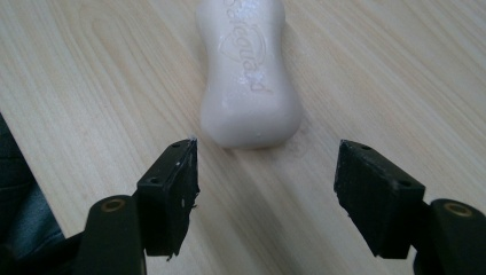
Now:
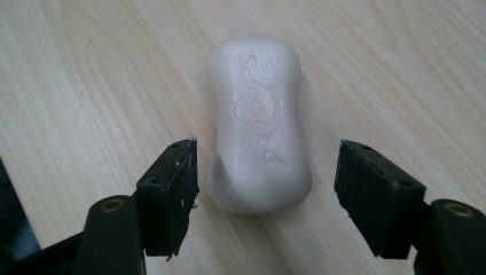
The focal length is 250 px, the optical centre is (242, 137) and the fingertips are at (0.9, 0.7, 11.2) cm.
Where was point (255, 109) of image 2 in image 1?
[241, 46]
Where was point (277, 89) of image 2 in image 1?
[262, 28]
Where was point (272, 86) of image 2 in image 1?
[256, 25]
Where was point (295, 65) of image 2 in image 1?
[278, 7]
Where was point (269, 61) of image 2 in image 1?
[253, 2]
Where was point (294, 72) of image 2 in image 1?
[277, 13]
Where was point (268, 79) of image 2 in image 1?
[253, 19]
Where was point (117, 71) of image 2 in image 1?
[110, 31]
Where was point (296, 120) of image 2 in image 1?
[282, 58]
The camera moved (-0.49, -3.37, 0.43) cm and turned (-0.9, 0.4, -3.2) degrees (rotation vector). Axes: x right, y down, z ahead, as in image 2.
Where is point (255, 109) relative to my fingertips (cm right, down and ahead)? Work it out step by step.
Match in image 1: (241, 46)
Lens distortion: small
Corrected for the turn = (241, 46) rotated by (0.9, -0.4, 3.2) degrees = (244, 42)
Parallax in y = 42 − 109 = -67 px
Pixels from centre = 42 − 137 = -95 px
Depth = (focal length × move down − pixels from centre × move ahead) ÷ parallax = (250 × (-3.37) − (-95) × 0.43) ÷ (-67) = (-842.5 − (-40.85)) ÷ (-67) = -801.65 ÷ (-67) = 12.0 cm
Right of the camera = (x − centre x) × depth ÷ focal length = (255 − 242) × 12.0 ÷ 250 = 0.6 cm
Down from the camera = (y − centre y) × depth ÷ focal length = (109 − 137) × 12.0 ÷ 250 = -1.3 cm
From the fingertips = (right, down, depth) − fingertips = (0.6, -1.3, 12.0) − (0.9, 0.7, 11.2) = (-0.3, -2.0, 0.8) cm
Would closing now pinch that exact spot? maybe
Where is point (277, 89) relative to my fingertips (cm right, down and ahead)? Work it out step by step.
Match in image 1: (262, 28)
Lens distortion: small
Corrected for the turn = (262, 28) rotated by (0.9, -0.4, 3.2) degrees = (267, 25)
Parallax in y = 25 − 89 = -64 px
Pixels from centre = 25 − 137 = -112 px
Depth = (focal length × move down − pixels from centre × move ahead) ÷ parallax = (250 × (-3.37) − (-112) × 0.43) ÷ (-64) = (-842.5 − (-48.16)) ÷ (-64) = -794.34 ÷ (-64) = 12.4 cm
Right of the camera = (x − centre x) × depth ÷ focal length = (277 − 242) × 12.4 ÷ 250 = 1.7 cm
Down from the camera = (y − centre y) × depth ÷ focal length = (89 − 137) × 12.4 ÷ 250 = -2.4 cm
From the fingertips = (right, down, depth) − fingertips = (1.7, -2.4, 12.4) − (0.9, 0.7, 11.2) = (0.8, -3.1, 1.2) cm
Would closing now pinch that exact spot? no
